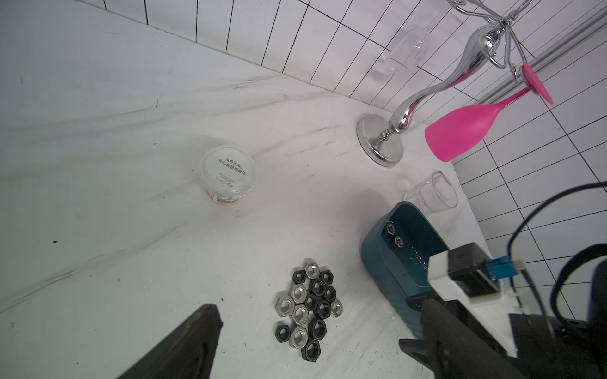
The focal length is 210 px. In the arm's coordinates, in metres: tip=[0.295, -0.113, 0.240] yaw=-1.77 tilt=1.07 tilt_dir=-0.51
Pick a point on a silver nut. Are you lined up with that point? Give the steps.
Silver nut: at (285, 304)
Spot straight below the gripper: (224, 316)
Offset right in the picture ≈ 0.079 m
Offset up in the picture ≈ 0.015 m
Picture right, in the arm's axes = (cos(yaw), sin(yaw)) = (cos(-1.77), sin(-1.77)) = (-0.198, -0.980)
Picture up, in the arm's axes = (-sin(yaw), cos(yaw)) = (0.980, -0.198)
Move = offset right × picture right + offset up × picture up = 0.079 × (-0.198, -0.980) + 0.015 × (0.980, -0.198) = (-0.001, -0.080) m
Target = tip + move = (0.295, -0.113) + (-0.001, -0.080) = (0.294, -0.193) m
Distance to move = √((-0.001)² + (-0.080)²) = 0.080 m
Lined up (within 0.02 m)? 0.080 ≥ 0.02, so no
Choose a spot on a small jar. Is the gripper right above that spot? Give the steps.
Small jar: at (226, 165)
Spot straight below the gripper: (224, 316)
Offset right in the picture ≈ -0.041 m
Offset up in the picture ≈ 0.164 m
Picture right, in the arm's axes = (cos(yaw), sin(yaw)) = (cos(-1.77), sin(-1.77)) = (-0.198, -0.980)
Picture up, in the arm's axes = (-sin(yaw), cos(yaw)) = (0.980, -0.198)
Move = offset right × picture right + offset up × picture up = -0.041 × (-0.198, -0.980) + 0.164 × (0.980, -0.198) = (0.169, 0.008) m
Target = tip + move = (0.295, -0.113) + (0.169, 0.008) = (0.464, -0.105) m
Distance to move = √(0.169² + 0.008²) = 0.169 m
Lined up (within 0.02 m)? 0.169 ≥ 0.02, so no
